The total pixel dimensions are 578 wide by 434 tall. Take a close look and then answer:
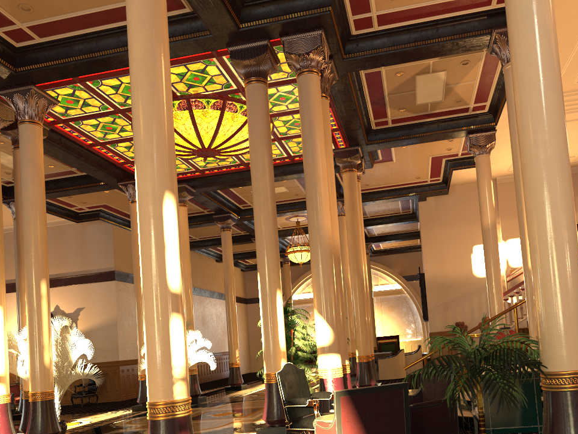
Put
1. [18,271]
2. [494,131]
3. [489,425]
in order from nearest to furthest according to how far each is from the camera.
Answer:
[489,425], [18,271], [494,131]

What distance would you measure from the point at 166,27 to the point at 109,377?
14.6 meters

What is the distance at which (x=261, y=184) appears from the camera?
8.12 m

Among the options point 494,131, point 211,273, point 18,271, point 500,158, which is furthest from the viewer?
point 211,273

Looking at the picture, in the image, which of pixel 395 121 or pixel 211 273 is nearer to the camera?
pixel 395 121

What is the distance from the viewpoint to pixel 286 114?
11544mm

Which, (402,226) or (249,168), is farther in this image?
(402,226)

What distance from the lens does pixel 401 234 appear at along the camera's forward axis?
973 inches

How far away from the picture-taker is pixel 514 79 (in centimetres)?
421

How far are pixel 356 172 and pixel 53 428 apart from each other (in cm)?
891

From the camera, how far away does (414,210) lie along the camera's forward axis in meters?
20.4

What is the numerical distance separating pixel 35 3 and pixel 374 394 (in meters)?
7.15

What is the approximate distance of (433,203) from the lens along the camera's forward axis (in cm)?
1811

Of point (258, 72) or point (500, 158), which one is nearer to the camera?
point (258, 72)

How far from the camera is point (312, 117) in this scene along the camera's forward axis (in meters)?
8.16

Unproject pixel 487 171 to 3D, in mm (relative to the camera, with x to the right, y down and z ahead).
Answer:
(4678, -1068, 12359)

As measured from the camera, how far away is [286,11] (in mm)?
8064

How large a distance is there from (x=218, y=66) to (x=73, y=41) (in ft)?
7.32

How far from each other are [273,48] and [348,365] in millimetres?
5093

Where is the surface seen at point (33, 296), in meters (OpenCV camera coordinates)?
(-4.10, 1.30, 8.68)

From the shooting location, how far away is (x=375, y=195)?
17691 millimetres

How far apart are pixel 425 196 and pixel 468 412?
11.7 metres

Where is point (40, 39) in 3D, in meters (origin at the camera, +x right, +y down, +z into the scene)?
(-3.73, -2.57, 8.75)
